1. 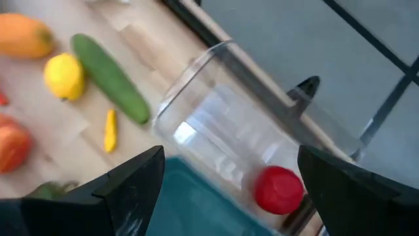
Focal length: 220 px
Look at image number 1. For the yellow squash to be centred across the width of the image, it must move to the right.
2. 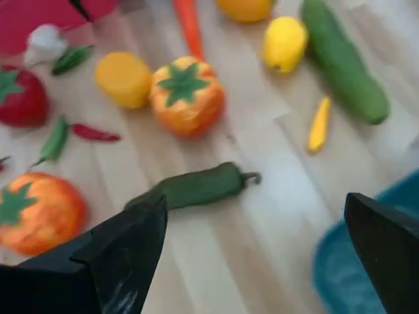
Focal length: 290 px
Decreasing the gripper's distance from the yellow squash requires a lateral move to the right.
